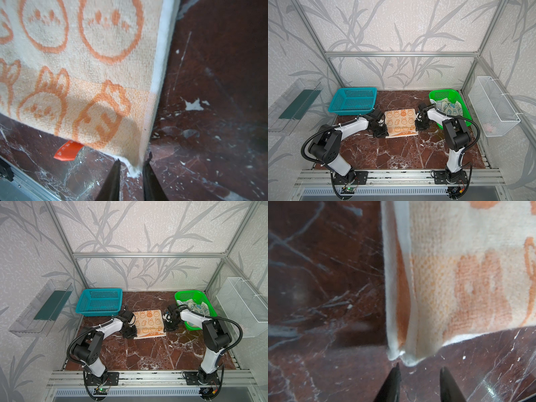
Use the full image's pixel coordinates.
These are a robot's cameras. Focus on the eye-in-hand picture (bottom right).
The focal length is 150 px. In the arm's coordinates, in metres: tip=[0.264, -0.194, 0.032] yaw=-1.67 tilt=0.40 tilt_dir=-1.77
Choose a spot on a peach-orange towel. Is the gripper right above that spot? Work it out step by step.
Peach-orange towel: pixel (474, 259)
Where the gripper would land: (405, 344)
Error right in the image ≈ 0.035 m
Error up in the image ≈ 0.064 m
Image right, in the arm's axes = (cos(yaw), sin(yaw)) = (cos(-1.67), sin(-1.67)) = (-0.099, -0.995)
Image up, in the arm's axes = (-sin(yaw), cos(yaw)) = (0.995, -0.099)
Move = error right × image right + error up × image up = 0.035 × (-0.099, -0.995) + 0.064 × (0.995, -0.099) = (0.060, -0.041) m
Target = tip + move = (0.264, -0.194) + (0.060, -0.041) = (0.324, -0.235) m
Length of the move = √(0.060² + (-0.041)²) = 0.073 m
Lined up (within 0.02 m)? 0.073 ≥ 0.02, so no
